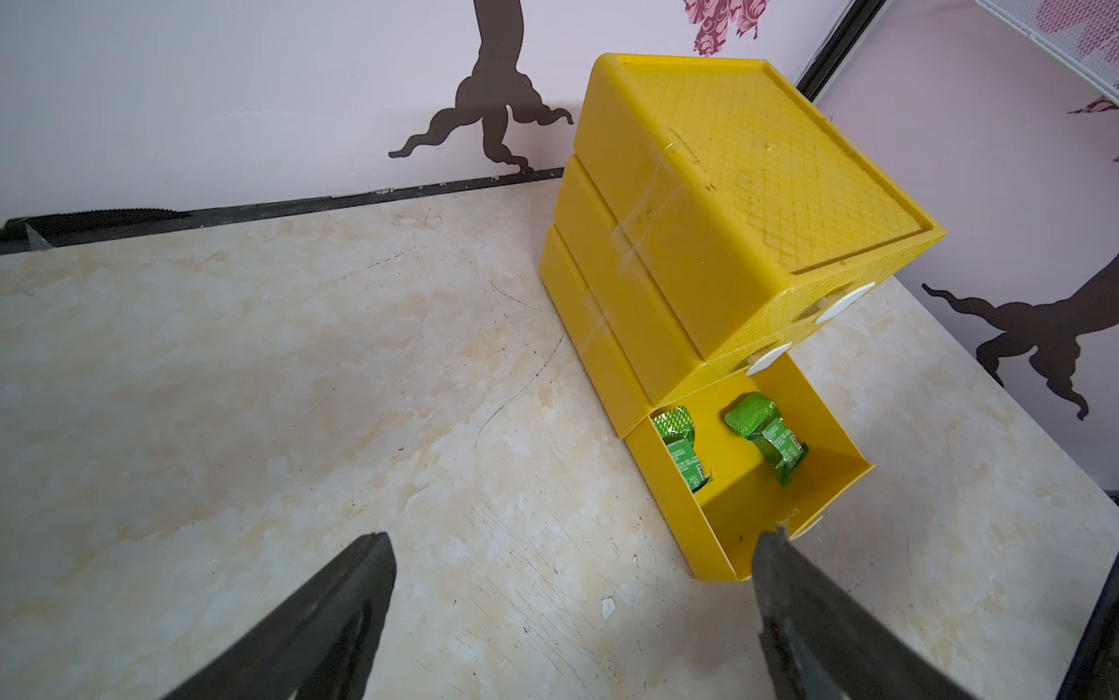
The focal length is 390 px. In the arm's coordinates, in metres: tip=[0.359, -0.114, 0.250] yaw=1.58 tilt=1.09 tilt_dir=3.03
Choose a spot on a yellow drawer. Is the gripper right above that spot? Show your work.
Yellow drawer: pixel (727, 211)
Spot straight below the gripper: (490, 605)
Offset right in the image ≈ 0.093 m
Offset up in the image ≈ 0.161 m
Image right, in the arm's axes = (cos(yaw), sin(yaw)) = (cos(1.58), sin(1.58)) = (-0.009, 1.000)
Image up, in the arm's axes = (-sin(yaw), cos(yaw)) = (-1.000, -0.009)
Move = offset right × image right + offset up × image up = 0.093 × (-0.009, 1.000) + 0.161 × (-1.000, -0.009) = (-0.162, 0.092) m
Goal = tip + move = (0.359, -0.114) + (-0.162, 0.092) = (0.197, -0.022) m
Distance to move = √((-0.162)² + 0.092²) = 0.186 m
Lined up (within 0.02 m)? 0.186 ≥ 0.02, so no
